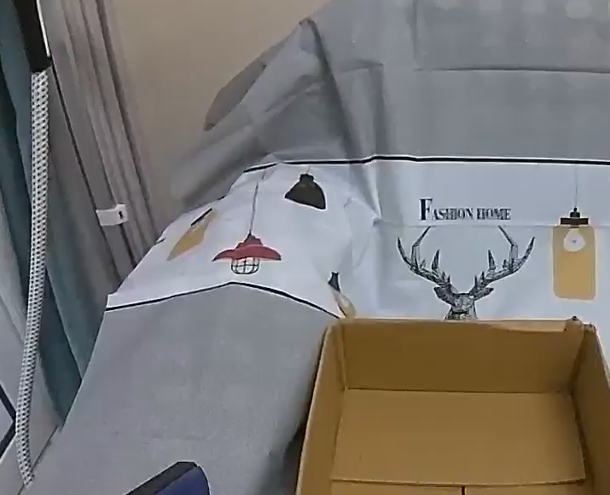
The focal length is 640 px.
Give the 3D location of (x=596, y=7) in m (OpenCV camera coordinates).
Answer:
(0.380, -0.341, 0.761)

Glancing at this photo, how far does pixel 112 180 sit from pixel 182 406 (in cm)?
62.7

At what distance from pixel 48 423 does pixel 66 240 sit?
0.408 metres

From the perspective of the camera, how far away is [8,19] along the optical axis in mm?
822

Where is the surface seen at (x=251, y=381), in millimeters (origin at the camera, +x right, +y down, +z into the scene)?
(-52, 125, 592)

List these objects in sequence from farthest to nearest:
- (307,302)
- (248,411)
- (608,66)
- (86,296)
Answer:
(86,296) → (608,66) → (307,302) → (248,411)

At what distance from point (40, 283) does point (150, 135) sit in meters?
0.423

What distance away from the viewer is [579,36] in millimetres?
775

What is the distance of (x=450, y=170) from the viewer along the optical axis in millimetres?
842

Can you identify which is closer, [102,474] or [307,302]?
[102,474]

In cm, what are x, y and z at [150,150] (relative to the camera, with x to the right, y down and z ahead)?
(-30.9, -19.4, 123.0)

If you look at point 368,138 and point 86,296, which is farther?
point 86,296

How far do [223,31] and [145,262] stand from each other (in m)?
0.466

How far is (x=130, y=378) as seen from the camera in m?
0.598

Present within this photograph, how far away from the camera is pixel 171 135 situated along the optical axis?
3.929 feet

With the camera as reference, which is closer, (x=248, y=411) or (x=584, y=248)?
(x=248, y=411)

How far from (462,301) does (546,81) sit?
0.325 meters

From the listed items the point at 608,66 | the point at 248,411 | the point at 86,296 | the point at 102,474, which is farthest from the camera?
the point at 86,296

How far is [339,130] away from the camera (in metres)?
0.901

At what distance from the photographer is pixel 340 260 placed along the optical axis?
0.816 meters

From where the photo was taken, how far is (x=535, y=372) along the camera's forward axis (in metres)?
0.661

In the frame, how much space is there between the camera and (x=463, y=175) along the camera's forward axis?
2.759 ft

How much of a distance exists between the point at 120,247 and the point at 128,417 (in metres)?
0.517
